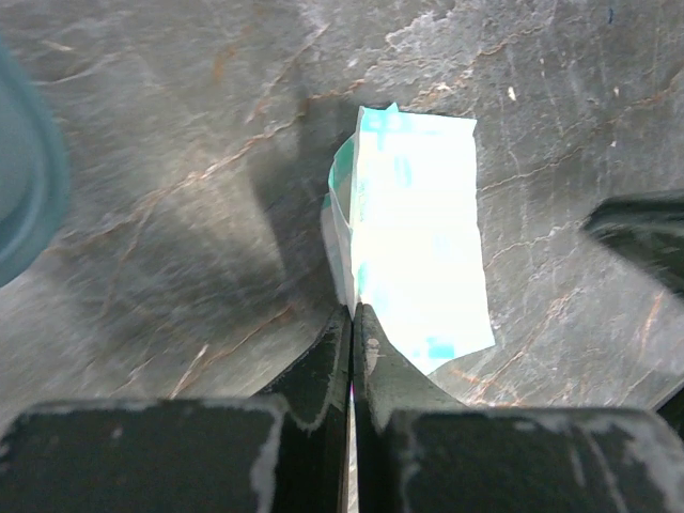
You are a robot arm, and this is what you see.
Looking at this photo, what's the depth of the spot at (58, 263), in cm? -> 10.9 centimeters.
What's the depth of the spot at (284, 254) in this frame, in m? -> 0.139 meters.
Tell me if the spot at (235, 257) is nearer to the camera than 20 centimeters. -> Yes.
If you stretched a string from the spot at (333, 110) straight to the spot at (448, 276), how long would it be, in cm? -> 7.7 centimeters.
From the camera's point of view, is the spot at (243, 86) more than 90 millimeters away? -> Yes.
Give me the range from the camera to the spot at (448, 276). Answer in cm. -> 17.4 centimeters.
